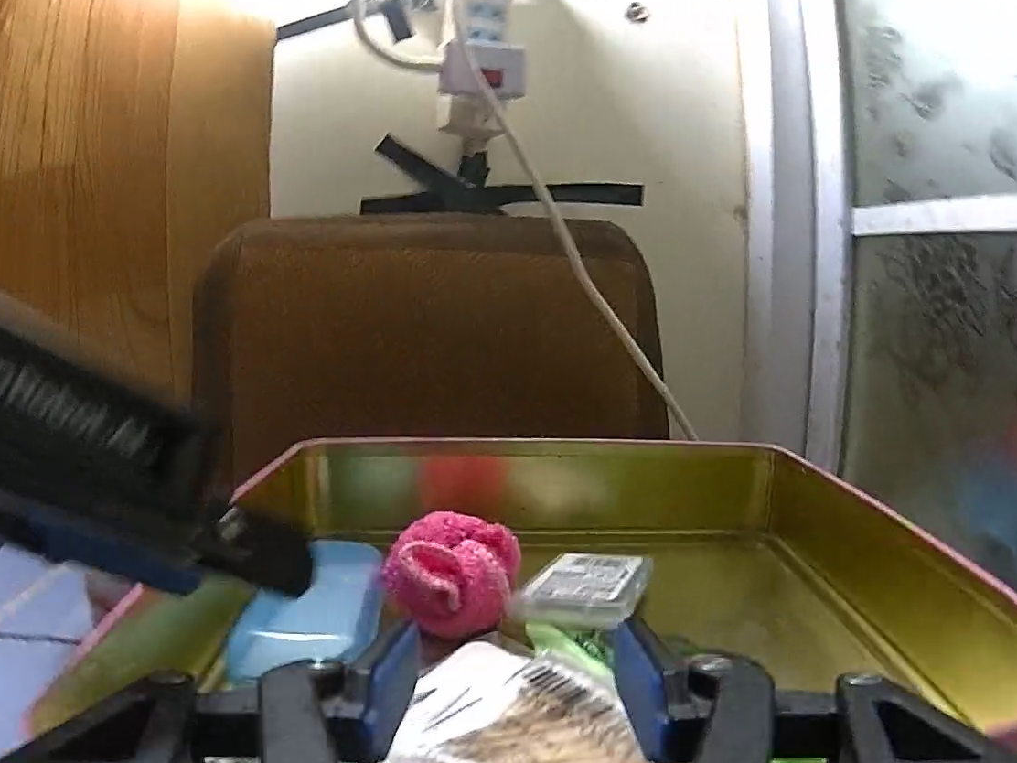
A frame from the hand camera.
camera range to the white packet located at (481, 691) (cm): 21.5
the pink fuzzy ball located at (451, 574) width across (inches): 2.4
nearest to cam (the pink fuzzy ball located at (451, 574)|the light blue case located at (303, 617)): light blue case
